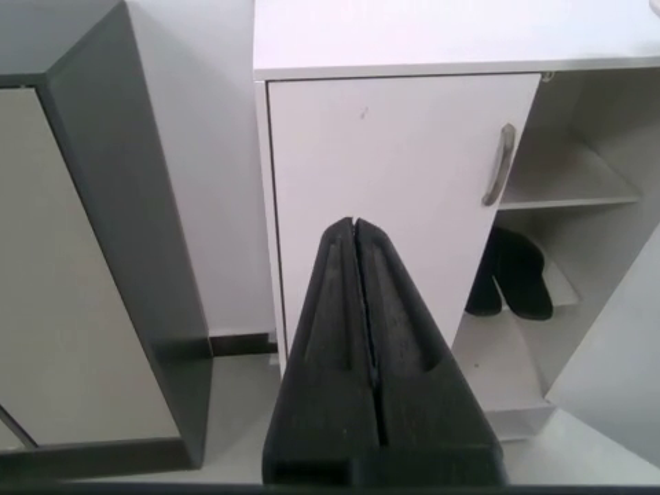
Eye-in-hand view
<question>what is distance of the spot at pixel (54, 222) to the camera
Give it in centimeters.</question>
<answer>~47.0cm</answer>
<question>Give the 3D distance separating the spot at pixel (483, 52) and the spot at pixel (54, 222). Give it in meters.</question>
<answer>~0.469m</answer>
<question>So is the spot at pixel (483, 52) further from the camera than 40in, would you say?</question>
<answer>no</answer>
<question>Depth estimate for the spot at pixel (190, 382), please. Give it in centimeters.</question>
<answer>~86.0cm</answer>
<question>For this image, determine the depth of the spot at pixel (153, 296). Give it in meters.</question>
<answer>~0.659m</answer>
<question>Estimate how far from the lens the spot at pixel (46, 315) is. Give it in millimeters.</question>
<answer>~560mm</answer>
